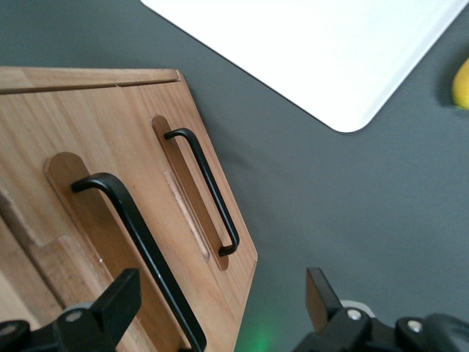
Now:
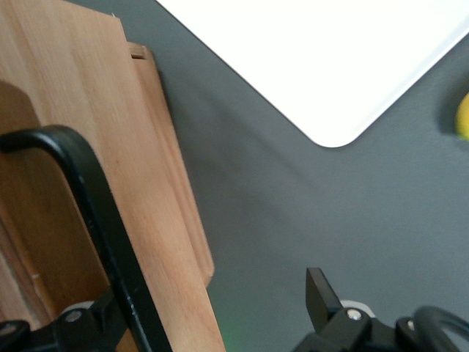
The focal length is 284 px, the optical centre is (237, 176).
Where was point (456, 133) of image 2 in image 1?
[454, 104]
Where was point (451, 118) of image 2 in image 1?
[448, 92]
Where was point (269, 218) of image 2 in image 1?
[301, 201]
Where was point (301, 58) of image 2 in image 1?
[313, 60]
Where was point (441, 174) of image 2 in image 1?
[447, 140]
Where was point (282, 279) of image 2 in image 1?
[319, 254]
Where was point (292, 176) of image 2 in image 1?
[318, 162]
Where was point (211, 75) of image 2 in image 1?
[236, 86]
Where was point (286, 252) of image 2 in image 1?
[320, 229]
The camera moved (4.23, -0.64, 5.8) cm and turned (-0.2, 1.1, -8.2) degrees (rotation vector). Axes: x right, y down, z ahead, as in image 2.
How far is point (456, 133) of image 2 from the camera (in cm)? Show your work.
Same point in image 1: (454, 104)
Lens distortion: small
Without the rotation = (454, 104) rotated by (0.2, -1.1, 8.2) degrees = (454, 135)
Parallax in x = 454 - 456 = -2 px, too small to triangulate
Depth ≈ 30.2 cm
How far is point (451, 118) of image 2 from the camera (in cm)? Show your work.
Same point in image 1: (448, 92)
Lens distortion: small
Without the rotation = (448, 92) rotated by (0.2, -1.1, 8.2) degrees = (450, 122)
Parallax in y = 122 - 118 = 4 px, too small to triangulate
Depth ≈ 29.9 cm
